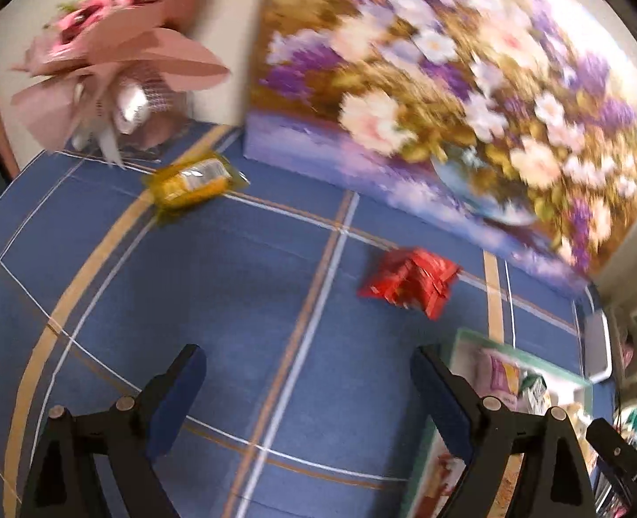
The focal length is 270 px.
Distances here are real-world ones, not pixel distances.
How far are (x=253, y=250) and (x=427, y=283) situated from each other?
0.530ft

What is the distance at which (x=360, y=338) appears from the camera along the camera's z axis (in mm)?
224

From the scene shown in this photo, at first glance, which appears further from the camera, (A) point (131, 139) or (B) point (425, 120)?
(A) point (131, 139)

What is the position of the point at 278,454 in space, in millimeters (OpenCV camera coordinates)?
(-27, 142, 157)

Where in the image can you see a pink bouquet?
(114, 54)

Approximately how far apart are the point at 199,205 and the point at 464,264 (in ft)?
1.05

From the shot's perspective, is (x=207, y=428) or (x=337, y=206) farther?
(x=337, y=206)

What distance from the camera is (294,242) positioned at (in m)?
0.27

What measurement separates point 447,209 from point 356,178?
0.12 metres

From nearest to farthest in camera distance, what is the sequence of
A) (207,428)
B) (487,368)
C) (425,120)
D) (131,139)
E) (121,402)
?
1. (121,402)
2. (207,428)
3. (487,368)
4. (425,120)
5. (131,139)

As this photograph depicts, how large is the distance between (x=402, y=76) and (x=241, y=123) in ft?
0.87

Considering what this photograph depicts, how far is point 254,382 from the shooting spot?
0.612 feet

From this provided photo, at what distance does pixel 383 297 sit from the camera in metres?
0.23

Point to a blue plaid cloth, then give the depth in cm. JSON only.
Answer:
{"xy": [228, 279], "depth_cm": 23.3}

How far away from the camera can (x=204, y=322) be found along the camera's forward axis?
0.21 metres

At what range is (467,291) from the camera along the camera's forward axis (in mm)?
277

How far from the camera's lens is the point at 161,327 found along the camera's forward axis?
0.635 feet

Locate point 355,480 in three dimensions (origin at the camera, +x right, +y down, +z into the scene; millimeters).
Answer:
(31, 167, 153)

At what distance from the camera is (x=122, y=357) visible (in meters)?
0.17
